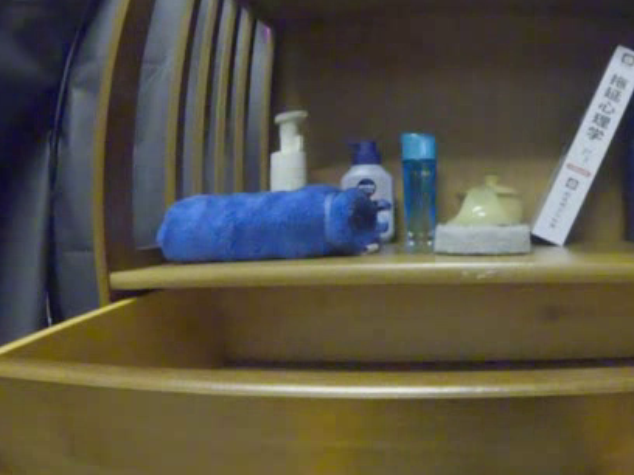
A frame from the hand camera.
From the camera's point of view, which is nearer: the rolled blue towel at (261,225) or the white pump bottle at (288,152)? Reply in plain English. The rolled blue towel sits closer.
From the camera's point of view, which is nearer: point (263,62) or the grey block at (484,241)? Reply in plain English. The grey block at (484,241) sits closer.
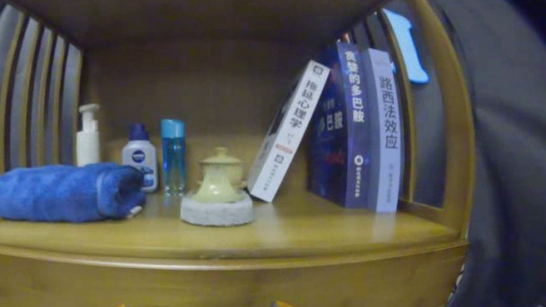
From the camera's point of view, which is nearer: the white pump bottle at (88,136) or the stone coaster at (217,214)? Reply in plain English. The stone coaster sits closer.
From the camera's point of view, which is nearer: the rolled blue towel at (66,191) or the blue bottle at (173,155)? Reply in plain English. The rolled blue towel sits closer.
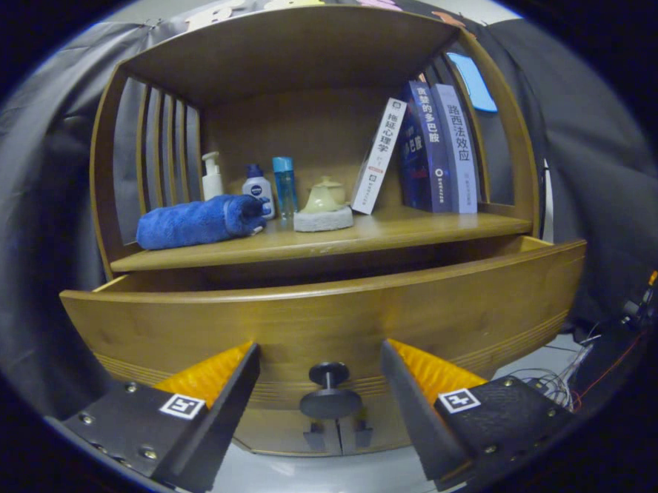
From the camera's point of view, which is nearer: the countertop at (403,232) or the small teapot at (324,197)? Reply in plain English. The countertop sits closer.
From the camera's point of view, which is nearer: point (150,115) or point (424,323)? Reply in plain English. Point (424,323) sits closer.
